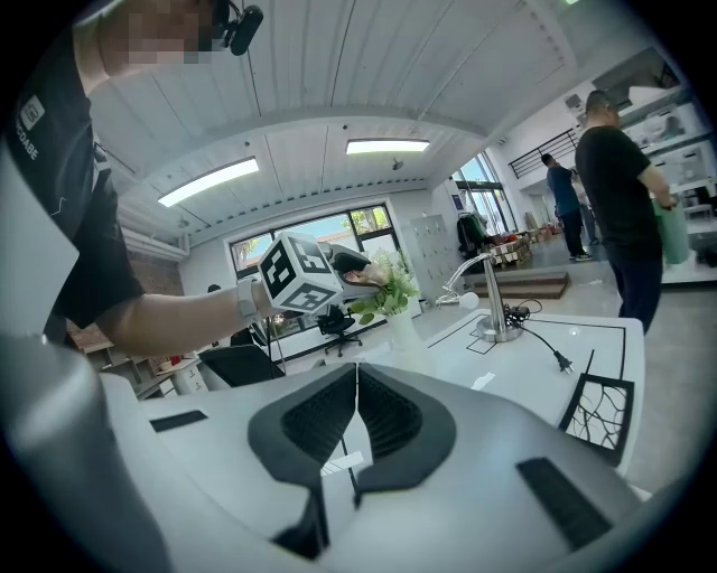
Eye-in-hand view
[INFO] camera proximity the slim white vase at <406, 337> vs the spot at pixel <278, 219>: The slim white vase at <406, 337>.
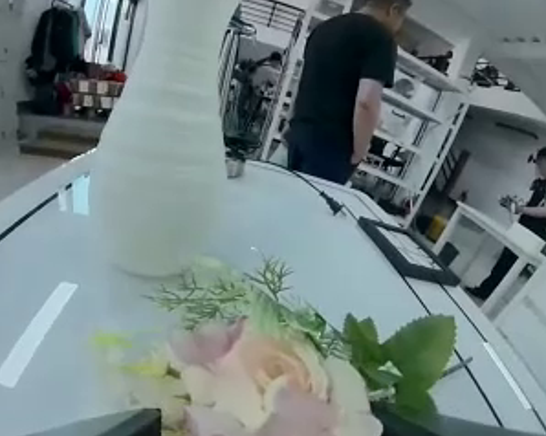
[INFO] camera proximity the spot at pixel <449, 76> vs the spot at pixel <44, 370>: The spot at pixel <44, 370>.
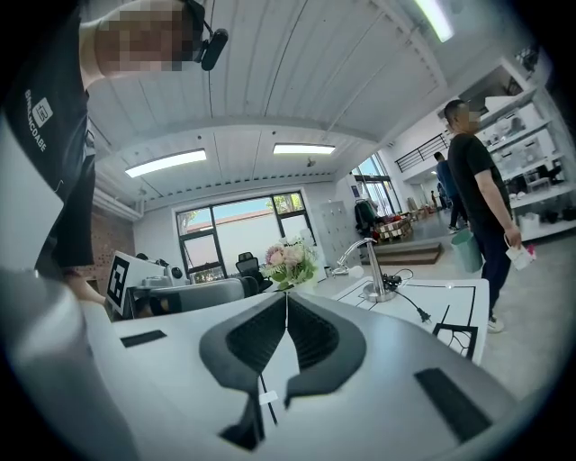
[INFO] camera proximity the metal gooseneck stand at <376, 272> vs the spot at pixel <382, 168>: The metal gooseneck stand at <376, 272>.
